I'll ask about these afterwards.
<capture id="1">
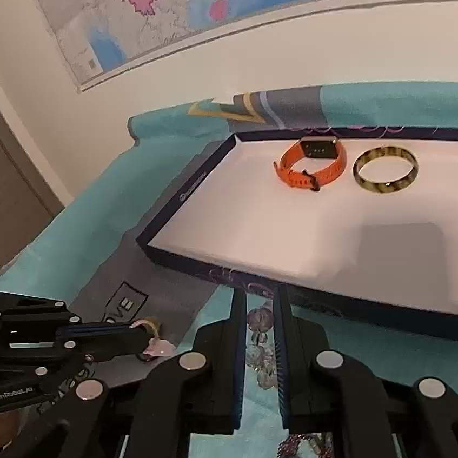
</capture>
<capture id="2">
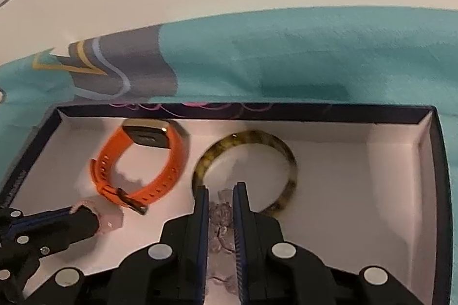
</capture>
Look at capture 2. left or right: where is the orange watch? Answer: left
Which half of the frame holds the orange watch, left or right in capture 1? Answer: right
